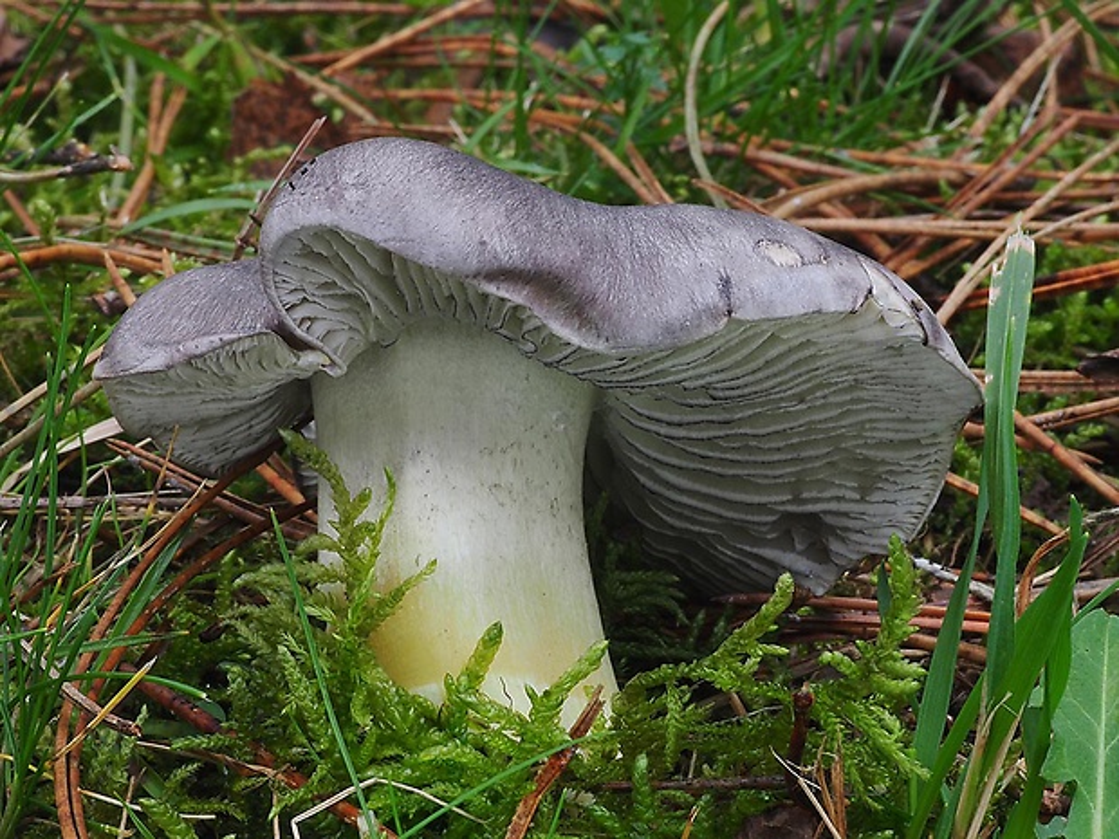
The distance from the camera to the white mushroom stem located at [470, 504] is 211 mm.
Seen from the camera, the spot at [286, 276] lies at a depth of 193 mm.
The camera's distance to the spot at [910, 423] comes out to 217 mm.
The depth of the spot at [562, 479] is 219 mm.
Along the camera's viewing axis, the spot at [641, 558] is 251 mm out.
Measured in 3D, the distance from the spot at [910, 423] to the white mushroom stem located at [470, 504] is 52 mm.
